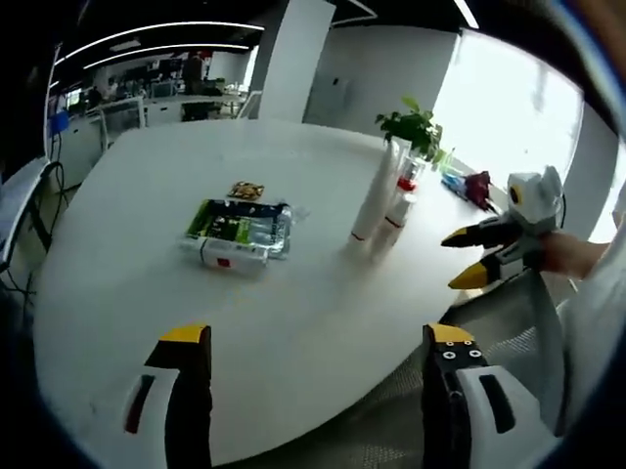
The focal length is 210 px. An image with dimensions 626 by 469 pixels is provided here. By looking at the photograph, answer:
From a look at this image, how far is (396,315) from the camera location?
253 mm

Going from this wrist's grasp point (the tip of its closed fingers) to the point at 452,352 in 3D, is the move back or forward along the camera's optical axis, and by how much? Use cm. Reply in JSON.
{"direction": "back", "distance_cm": 5.4}

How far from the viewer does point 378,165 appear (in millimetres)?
800

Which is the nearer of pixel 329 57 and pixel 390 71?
pixel 390 71

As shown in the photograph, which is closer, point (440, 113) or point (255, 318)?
point (255, 318)

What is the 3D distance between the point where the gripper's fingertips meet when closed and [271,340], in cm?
10.0

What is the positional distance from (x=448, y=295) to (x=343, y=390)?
255 mm

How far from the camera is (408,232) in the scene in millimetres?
433

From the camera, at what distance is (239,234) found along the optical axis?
29.3 cm

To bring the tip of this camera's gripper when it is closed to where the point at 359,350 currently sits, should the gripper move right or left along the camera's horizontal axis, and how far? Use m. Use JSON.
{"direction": "right", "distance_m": 0.050}

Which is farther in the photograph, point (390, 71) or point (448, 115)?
point (390, 71)

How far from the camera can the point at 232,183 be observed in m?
0.41

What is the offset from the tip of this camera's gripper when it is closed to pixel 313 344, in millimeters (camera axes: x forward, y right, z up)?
(75, -2, -67)

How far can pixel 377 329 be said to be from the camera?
0.23 metres

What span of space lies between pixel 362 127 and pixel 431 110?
111.0 centimetres

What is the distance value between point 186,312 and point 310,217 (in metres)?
0.26

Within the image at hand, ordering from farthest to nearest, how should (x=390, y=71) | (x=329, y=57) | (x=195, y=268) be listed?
1. (x=329, y=57)
2. (x=390, y=71)
3. (x=195, y=268)

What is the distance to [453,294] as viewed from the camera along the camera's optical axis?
0.31 m

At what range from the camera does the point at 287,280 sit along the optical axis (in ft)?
0.84

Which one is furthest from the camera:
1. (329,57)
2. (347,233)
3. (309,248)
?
(329,57)

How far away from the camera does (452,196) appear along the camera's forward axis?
828 mm

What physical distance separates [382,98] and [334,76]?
1.03 m

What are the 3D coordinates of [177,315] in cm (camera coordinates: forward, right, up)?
(17.6, -15.3, -8.8)

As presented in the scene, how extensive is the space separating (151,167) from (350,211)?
51.8cm

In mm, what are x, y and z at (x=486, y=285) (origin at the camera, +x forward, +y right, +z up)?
(177, 197, -60)

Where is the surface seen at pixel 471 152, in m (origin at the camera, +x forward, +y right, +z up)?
(1.742, 1.762, 0.931)

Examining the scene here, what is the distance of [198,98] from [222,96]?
384 millimetres
